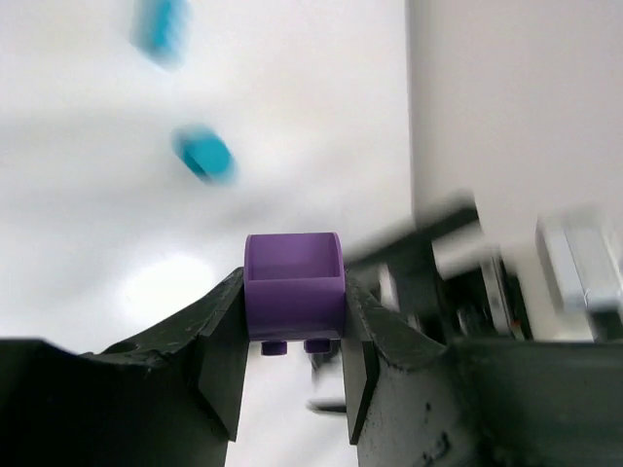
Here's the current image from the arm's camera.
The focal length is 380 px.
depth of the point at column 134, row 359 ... 62 millimeters
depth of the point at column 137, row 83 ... 380 millimeters
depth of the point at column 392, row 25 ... 673 millimeters
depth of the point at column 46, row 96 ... 328 millimeters
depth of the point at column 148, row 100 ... 390 millimeters
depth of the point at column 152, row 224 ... 412 millimeters
